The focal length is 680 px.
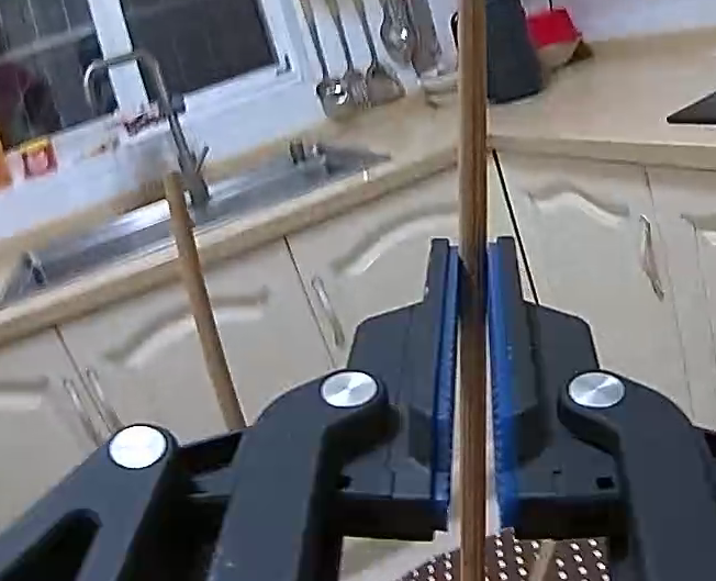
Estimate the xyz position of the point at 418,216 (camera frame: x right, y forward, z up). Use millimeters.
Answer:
(109, 1207, 133)

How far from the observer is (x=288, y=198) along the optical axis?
46.81 inches

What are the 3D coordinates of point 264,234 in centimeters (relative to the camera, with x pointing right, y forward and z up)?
(-15.5, 111.2, 8.8)

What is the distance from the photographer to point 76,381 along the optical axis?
1.052 meters

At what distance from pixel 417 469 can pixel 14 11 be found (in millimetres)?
1740

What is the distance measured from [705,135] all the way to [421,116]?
842 millimetres

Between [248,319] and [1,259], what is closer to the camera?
[248,319]

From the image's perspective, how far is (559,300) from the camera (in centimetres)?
126.0

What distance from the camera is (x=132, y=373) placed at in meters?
1.082

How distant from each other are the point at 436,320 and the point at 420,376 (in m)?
0.011

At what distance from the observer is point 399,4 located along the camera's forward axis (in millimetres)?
1631

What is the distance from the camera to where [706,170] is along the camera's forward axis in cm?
76.2

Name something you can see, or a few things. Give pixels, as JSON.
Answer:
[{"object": "sink", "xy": [205, 212]}]

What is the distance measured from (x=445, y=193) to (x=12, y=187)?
1.010 metres

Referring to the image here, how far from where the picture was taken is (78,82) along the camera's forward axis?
1528mm

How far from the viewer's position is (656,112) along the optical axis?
0.929 metres

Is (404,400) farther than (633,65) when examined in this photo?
No

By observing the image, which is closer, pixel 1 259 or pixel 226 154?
pixel 1 259
